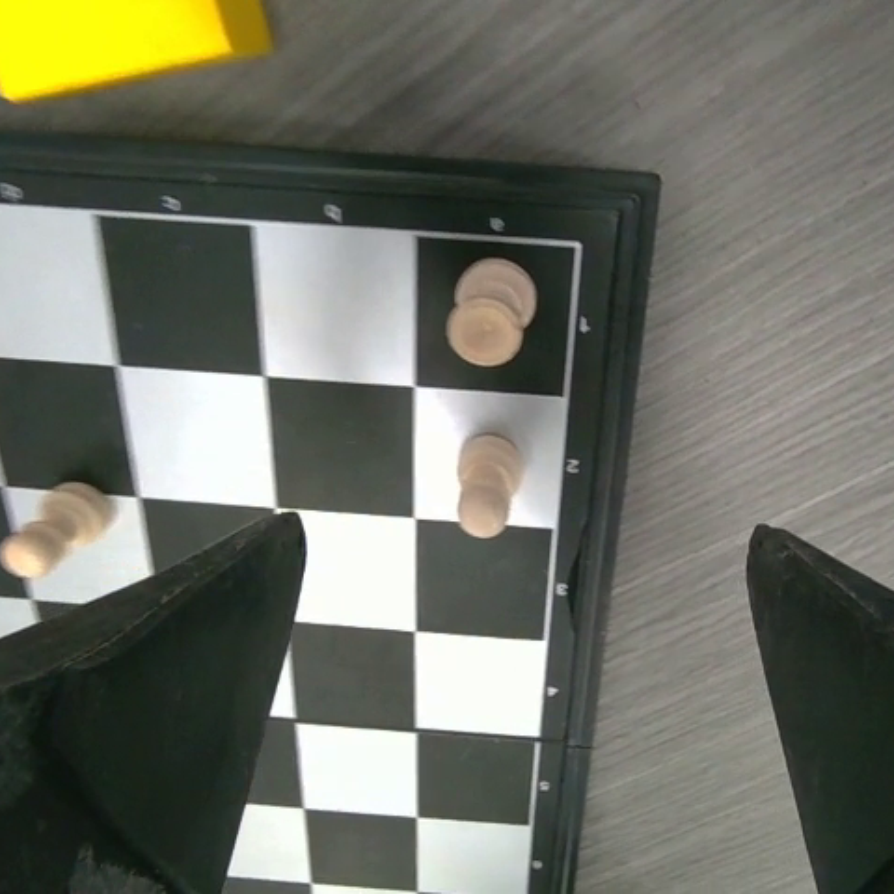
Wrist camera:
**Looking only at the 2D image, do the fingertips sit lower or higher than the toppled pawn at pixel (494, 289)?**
lower

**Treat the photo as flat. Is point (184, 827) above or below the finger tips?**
below

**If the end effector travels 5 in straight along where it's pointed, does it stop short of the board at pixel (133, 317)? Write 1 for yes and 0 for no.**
0

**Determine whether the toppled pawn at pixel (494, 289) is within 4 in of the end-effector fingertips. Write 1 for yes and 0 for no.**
1

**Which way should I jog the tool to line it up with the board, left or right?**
left

